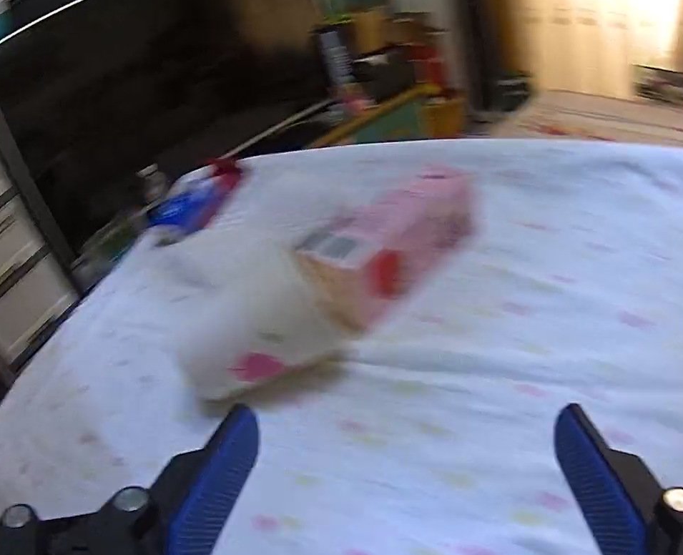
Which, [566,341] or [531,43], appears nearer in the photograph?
[566,341]

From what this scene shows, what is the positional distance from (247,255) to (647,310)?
0.242 meters

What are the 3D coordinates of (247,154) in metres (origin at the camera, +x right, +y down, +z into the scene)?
(-0.387, -0.492, 1.696)

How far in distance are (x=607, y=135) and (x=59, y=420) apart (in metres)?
1.959

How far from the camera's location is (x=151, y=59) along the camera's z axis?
1388mm

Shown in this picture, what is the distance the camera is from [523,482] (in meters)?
0.160

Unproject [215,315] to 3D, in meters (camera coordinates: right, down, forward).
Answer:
(-0.067, 0.019, 0.227)

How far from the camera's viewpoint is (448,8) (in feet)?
6.628

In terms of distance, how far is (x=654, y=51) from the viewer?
5.816 feet

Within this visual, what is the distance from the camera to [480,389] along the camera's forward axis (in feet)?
0.672

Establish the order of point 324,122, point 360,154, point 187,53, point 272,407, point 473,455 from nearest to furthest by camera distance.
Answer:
point 473,455 → point 272,407 → point 360,154 → point 187,53 → point 324,122

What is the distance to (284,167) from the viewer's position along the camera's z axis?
18.32 inches

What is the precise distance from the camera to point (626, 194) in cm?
27.6

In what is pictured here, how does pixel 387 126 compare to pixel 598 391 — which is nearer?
pixel 598 391

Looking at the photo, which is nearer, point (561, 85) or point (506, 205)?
point (506, 205)

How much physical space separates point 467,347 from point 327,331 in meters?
0.076

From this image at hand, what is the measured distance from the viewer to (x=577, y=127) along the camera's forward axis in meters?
1.657

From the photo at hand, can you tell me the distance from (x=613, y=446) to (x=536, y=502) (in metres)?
0.044

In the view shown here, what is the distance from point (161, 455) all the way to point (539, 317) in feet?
0.772

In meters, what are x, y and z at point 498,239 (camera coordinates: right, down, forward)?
(0.108, -0.027, 0.289)

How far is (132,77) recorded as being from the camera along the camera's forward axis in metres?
1.362

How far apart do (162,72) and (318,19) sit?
0.789 meters

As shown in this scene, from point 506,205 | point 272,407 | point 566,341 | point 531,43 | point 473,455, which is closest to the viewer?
point 473,455
